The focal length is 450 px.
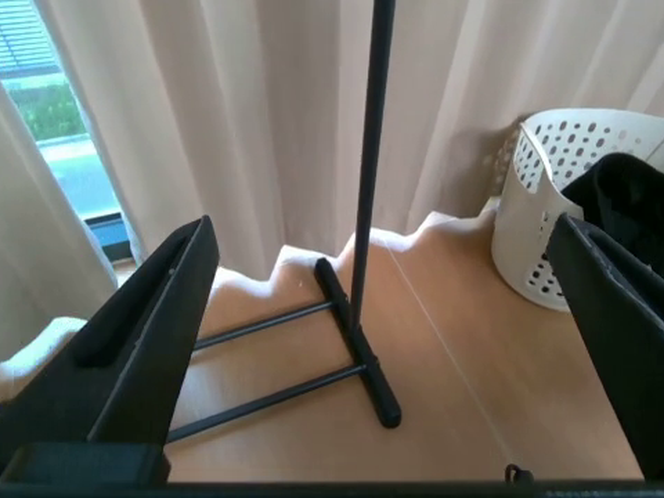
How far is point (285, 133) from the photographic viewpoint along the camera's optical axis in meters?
0.824

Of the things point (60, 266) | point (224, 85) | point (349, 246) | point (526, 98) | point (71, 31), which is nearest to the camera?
point (71, 31)

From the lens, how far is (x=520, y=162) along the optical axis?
0.898m

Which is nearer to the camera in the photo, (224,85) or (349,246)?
(224,85)

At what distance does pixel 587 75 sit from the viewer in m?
0.939

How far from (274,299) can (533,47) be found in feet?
2.383

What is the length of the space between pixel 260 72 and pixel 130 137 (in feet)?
0.720

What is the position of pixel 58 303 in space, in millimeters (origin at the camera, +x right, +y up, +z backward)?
(-525, -105, -893)

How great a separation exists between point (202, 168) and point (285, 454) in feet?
1.717

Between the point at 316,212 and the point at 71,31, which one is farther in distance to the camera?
the point at 316,212

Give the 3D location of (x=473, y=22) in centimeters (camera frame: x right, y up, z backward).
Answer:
(23.5, 37.6, -73.8)

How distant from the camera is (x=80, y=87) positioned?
57.8 centimetres

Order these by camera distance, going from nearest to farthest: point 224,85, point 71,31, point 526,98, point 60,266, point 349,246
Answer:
point 71,31 → point 224,85 → point 60,266 → point 526,98 → point 349,246

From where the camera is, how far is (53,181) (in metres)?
0.693

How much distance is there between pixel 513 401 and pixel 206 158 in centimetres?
73.2

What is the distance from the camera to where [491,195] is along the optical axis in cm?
109.2

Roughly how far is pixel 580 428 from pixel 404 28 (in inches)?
31.40

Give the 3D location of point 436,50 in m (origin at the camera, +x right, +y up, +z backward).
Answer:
(0.178, 0.338, -0.762)

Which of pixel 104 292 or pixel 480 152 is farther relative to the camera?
pixel 480 152

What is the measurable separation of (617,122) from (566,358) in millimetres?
543

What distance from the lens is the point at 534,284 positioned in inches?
38.04

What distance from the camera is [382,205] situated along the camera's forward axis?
1058 mm

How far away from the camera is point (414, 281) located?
1063 mm
